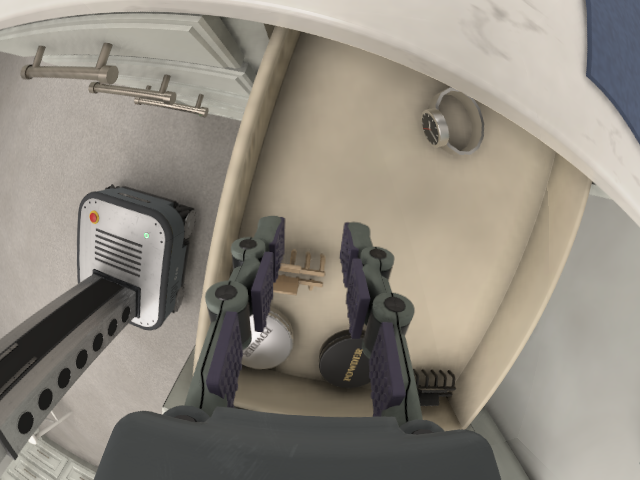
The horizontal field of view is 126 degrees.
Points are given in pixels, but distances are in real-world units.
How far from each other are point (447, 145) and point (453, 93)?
0.174 ft

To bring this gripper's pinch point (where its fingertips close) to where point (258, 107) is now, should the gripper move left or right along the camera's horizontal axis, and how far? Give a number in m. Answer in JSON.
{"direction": "left", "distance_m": 0.037}

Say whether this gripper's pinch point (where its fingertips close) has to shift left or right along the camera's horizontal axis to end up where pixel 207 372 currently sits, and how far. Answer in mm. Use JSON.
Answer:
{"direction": "left", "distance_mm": 26}

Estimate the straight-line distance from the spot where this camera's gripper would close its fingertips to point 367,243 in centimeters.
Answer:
2.7

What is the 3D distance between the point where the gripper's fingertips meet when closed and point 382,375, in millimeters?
73

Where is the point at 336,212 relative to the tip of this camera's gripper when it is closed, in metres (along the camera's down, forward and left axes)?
(-0.032, 0.119, -0.018)

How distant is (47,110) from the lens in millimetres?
871

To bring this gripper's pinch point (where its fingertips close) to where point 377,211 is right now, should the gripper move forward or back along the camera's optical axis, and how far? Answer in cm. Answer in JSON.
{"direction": "forward", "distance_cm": 12.1}

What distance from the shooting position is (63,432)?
4.897ft

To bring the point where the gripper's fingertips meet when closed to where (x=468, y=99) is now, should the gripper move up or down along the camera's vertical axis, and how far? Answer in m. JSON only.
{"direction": "up", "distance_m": 0.136}

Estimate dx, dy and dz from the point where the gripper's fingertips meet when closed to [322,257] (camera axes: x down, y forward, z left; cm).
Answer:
(0.7, 11.1, -0.6)

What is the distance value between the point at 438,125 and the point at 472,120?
0.202ft

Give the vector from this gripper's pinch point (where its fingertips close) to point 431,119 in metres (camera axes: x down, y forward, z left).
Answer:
(-0.107, 0.074, -0.095)

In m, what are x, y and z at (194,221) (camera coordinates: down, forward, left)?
(-0.071, 1.047, 0.480)

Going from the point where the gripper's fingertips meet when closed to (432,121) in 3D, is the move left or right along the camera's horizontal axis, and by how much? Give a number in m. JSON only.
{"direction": "right", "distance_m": 0.096}

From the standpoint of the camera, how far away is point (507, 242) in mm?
275

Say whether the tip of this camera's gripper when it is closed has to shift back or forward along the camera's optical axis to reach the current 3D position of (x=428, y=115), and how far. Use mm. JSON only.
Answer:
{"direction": "forward", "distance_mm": 76}

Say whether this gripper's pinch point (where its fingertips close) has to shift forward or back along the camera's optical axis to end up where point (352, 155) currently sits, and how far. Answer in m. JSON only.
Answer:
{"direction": "forward", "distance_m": 0.106}

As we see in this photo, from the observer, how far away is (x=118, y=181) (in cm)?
99.9

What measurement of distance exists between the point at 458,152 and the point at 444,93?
54 millimetres
